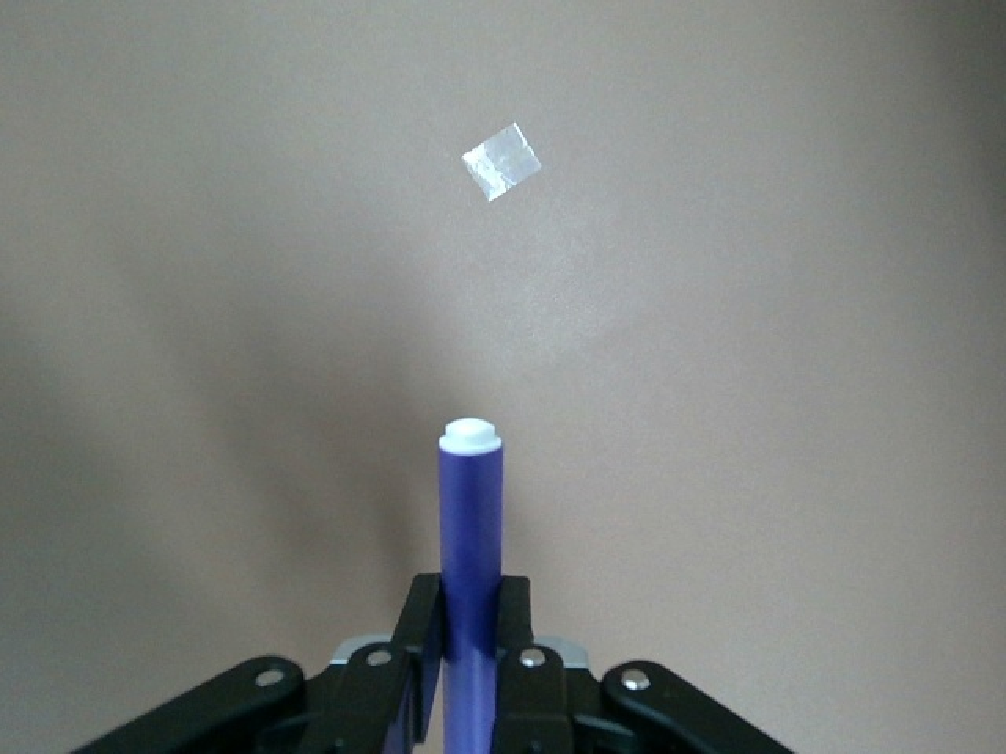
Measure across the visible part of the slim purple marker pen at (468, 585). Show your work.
Physical span ≈ 1.4 cm
Opposite edges: (442, 585), (499, 585)
Span in pixels = 499 - 442 = 57 px
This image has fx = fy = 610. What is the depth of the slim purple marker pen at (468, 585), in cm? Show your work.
Depth = focal length × physical span / span in pixels = 610 × 1.4 / 57 = 15.0 cm
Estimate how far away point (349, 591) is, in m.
0.293
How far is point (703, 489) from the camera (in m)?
0.301
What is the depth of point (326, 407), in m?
0.282
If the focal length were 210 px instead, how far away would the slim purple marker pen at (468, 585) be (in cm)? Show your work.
Depth = focal length × physical span / span in pixels = 210 × 1.4 / 57 = 5.2 cm
